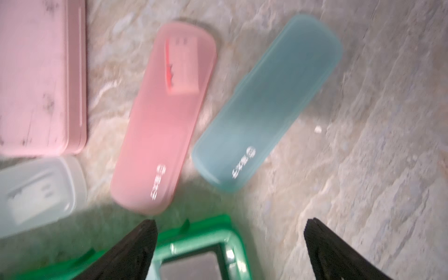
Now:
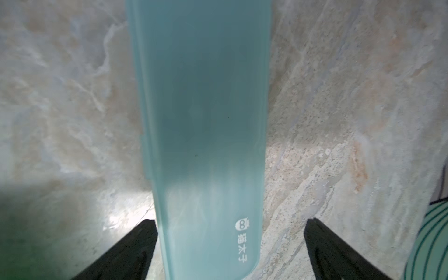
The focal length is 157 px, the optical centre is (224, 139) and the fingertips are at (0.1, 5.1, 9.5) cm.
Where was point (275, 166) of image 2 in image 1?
[371, 165]
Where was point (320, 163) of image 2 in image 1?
[410, 166]
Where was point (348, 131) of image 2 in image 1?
[431, 142]
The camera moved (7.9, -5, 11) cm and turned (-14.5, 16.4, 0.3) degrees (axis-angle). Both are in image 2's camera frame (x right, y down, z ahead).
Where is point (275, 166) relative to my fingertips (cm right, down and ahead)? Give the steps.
Same point in image 1: (371, 165)
Lens distortion: small
With the camera's turn undone = (371, 165) rotated by (14.5, -16.4, -0.3) degrees = (302, 123)
Parallax in y = 123 - 166 = -43 px
Pixels from centre = 123 - 139 = -16 px
Depth = (focal length × move down - pixels from centre × move ahead) / parallax = (157 × (-5) - (-16) × 11) / (-43) = (-785 - (-176)) / (-43) = -609 / (-43) = 14.2 cm
Right of the camera = (x - centre x) × depth / focal length = (275 - 224) × 14.2 / 157 = 4.6 cm
Down from the camera = (y - centre y) × depth / focal length = (166 - 139) × 14.2 / 157 = 2.4 cm
From the fingertips = (right, down, depth) - fingertips = (4.6, 2.4, 14.2) - (0.1, 5.1, 9.5) = (4.5, -2.7, 4.7) cm
Would closing now pinch that exact spot? no
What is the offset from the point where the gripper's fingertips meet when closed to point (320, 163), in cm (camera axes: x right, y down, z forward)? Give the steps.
Same point in image 1: (410, 166)
Lens distortion: small
With the camera's turn undone = (410, 166) rotated by (14.5, -16.4, -0.3) degrees = (327, 124)
Parallax in y = 124 - 163 = -39 px
Pixels from centre = 124 - 139 = -15 px
Depth = (focal length × move down - pixels from centre × move ahead) / parallax = (157 × (-5) - (-15) × 11) / (-39) = (-785 - (-165)) / (-39) = -620 / (-39) = 15.9 cm
Right of the camera = (x - centre x) × depth / focal length = (320 - 224) × 15.9 / 157 = 9.7 cm
Down from the camera = (y - centre y) × depth / focal length = (163 - 139) × 15.9 / 157 = 2.4 cm
From the fingertips = (right, down, depth) - fingertips = (9.7, 2.4, 15.9) - (0.1, 5.1, 9.5) = (9.6, -2.7, 6.4) cm
Would closing now pinch that exact spot? no
